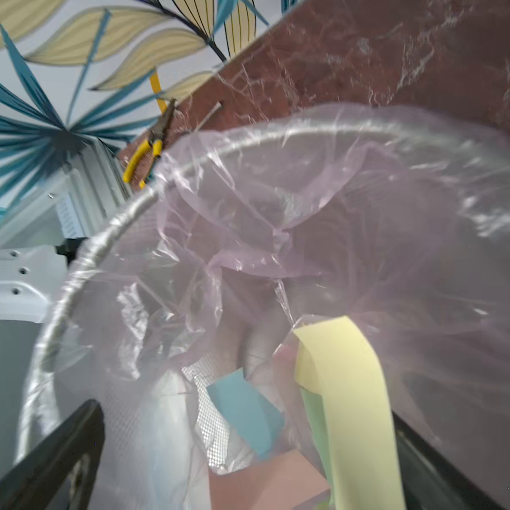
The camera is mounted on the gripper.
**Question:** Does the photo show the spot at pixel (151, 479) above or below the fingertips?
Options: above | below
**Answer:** below

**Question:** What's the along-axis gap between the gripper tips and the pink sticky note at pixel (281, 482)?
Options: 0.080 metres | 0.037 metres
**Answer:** 0.037 metres

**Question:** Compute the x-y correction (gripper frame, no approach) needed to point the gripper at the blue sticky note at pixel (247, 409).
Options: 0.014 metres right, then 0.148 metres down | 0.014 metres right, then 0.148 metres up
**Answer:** 0.014 metres right, then 0.148 metres down

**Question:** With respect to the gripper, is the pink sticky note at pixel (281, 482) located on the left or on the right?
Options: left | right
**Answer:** right

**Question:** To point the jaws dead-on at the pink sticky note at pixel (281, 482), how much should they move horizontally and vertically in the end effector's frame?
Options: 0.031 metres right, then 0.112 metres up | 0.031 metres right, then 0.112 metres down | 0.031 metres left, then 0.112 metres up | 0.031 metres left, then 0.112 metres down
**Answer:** 0.031 metres right, then 0.112 metres down

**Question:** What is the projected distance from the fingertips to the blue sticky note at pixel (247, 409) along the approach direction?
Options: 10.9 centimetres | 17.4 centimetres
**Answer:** 10.9 centimetres

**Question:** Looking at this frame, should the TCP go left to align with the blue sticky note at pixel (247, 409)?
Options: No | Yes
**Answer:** No

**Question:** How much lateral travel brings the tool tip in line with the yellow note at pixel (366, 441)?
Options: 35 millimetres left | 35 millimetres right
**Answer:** 35 millimetres right

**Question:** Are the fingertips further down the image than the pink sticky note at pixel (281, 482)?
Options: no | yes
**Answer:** no

